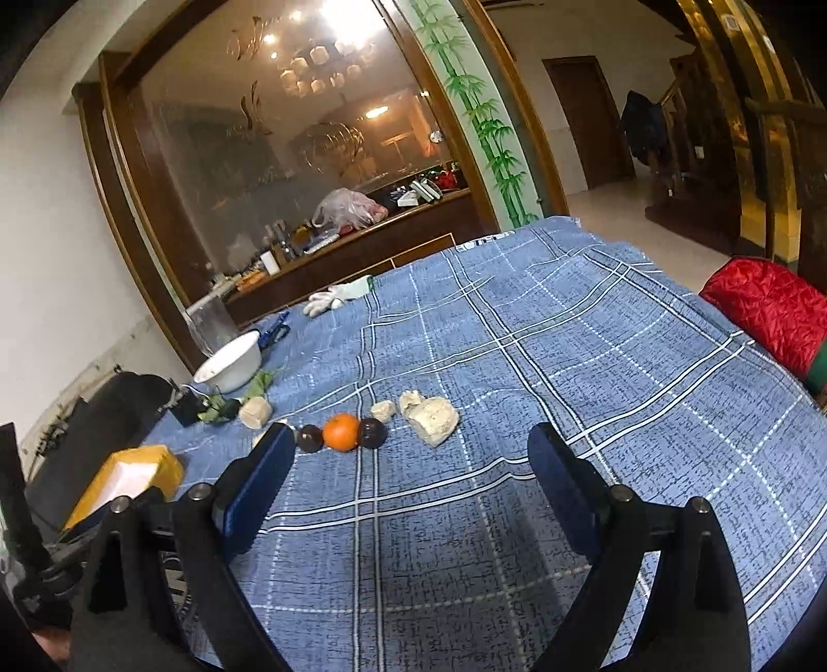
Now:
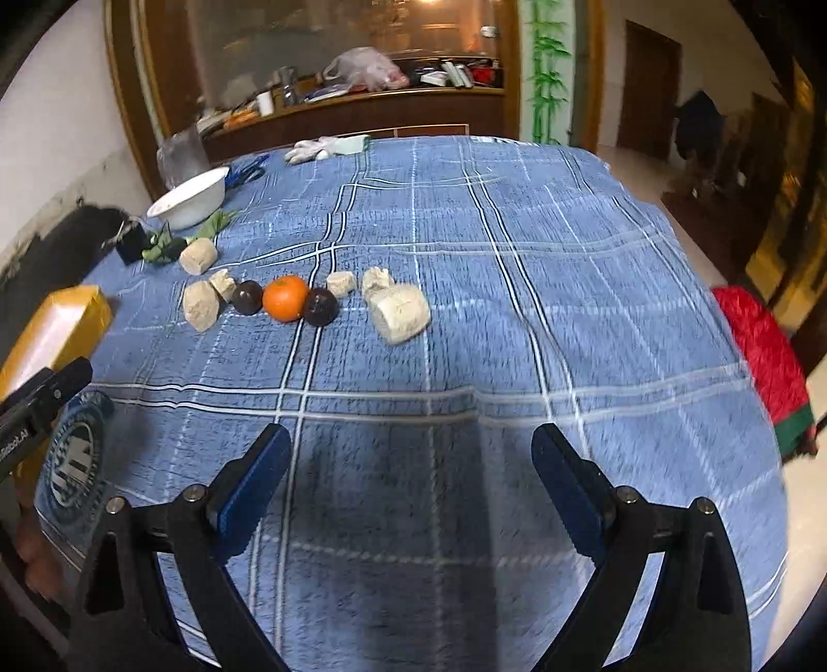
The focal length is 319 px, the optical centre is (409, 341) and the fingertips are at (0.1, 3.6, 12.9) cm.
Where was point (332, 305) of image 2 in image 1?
[381, 429]
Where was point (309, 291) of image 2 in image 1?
[359, 423]
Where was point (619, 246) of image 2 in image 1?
[600, 295]
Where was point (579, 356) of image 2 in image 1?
[585, 403]
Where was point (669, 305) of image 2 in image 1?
[654, 324]
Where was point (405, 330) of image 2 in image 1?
[441, 431]
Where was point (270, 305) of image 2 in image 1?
[330, 441]
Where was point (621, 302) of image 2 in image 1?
[612, 343]
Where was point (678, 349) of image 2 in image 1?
[670, 357]
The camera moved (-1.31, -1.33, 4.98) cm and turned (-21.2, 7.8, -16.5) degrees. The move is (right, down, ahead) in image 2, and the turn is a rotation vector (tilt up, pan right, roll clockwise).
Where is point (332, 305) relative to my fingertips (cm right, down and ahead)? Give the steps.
In image 1: (381, 429)
Lens distortion: too large to triangulate
Depth by eye ≈ 21.0 cm
Right of the camera = (x − centre x) × depth ÷ focal length = (332 − 409) × 21.0 ÷ 319 = -5.1 cm
Down from the camera = (y − centre y) × depth ÷ focal length = (305 − 341) × 21.0 ÷ 319 = -2.4 cm
Offset = (right, down, depth) − fingertips = (-5.1, -2.4, 21.0) − (0.1, 3.6, 12.9) = (-5.2, -6.0, 8.1) cm
Between the fingers? no
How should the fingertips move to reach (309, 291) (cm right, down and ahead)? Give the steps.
In image 1: (359, 423)
Lens distortion: too large to triangulate
Depth by eye ≈ 21.2 cm
Right of the camera ≈ -6.9 cm
Down from the camera ≈ -3.5 cm
Offset = (right, down, depth) − fingertips = (-6.9, -3.5, 21.2) − (0.1, 3.6, 12.9) = (-7.0, -7.1, 8.3) cm
Between the fingers? no
